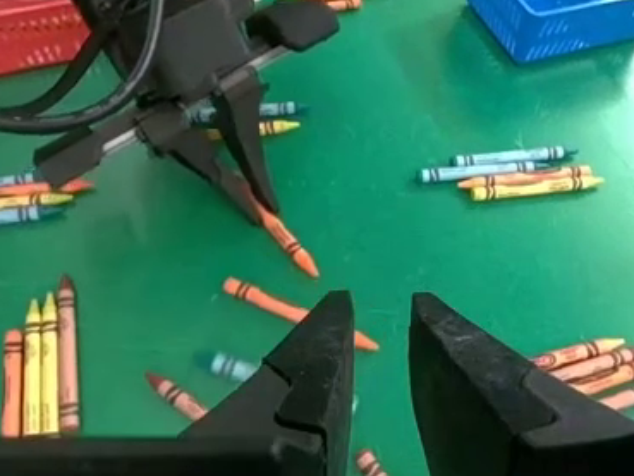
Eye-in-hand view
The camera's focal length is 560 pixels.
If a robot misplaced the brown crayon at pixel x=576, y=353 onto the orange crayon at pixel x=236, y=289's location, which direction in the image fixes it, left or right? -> right
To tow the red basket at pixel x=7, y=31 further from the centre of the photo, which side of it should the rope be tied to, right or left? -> left
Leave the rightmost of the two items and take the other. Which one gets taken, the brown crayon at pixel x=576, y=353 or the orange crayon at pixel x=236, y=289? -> the orange crayon
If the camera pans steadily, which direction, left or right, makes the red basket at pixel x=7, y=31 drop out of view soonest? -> right
